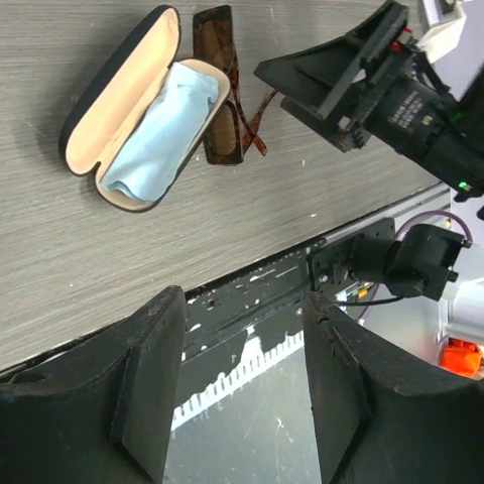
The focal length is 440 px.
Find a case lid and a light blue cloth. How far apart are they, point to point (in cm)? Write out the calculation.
Case lid: at (120, 93), depth: about 34.0 cm
Light blue cloth: at (144, 166), depth: about 36.8 cm
Offset across the image: about 5.4 cm
Depth offset = 36.8 - 34.0 = 2.8 cm
Straight-line distance = sqrt(offset across the image^2 + depth offset^2) = sqrt(5.4^2 + 2.8^2) = 6.1 cm
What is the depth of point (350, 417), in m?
0.078
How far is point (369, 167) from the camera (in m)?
0.633
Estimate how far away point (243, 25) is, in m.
0.453
